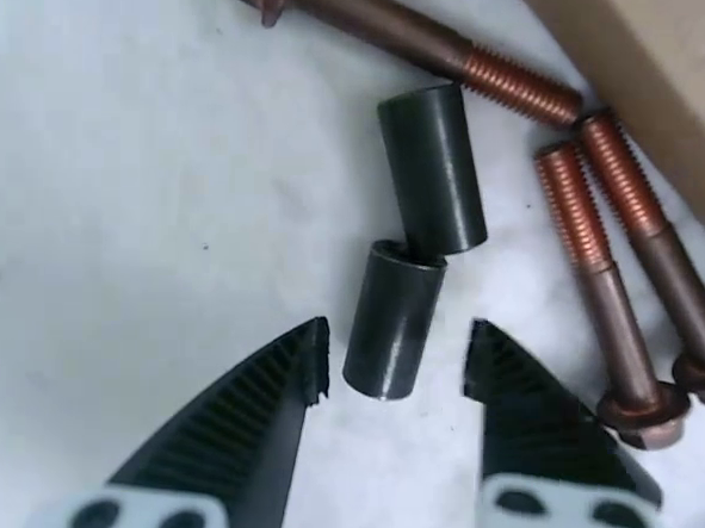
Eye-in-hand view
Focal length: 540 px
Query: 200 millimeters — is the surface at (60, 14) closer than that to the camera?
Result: Yes
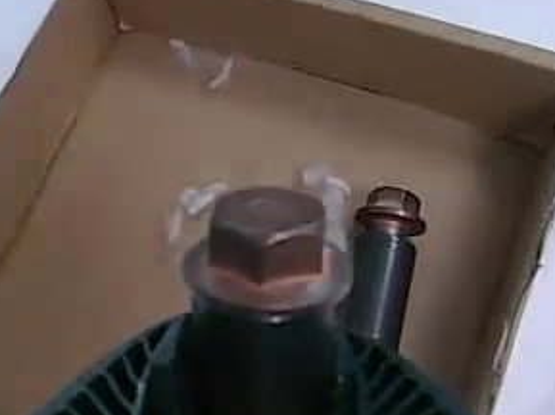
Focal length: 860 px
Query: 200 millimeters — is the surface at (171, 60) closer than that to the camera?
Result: No
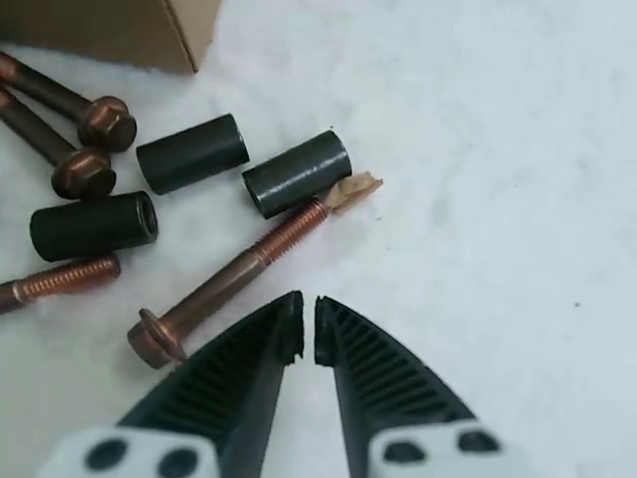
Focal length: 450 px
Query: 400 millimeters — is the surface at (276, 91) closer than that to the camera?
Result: Yes
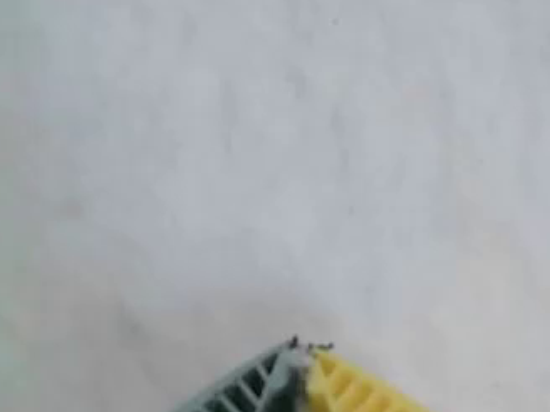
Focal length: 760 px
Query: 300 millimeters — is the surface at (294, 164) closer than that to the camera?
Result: Yes
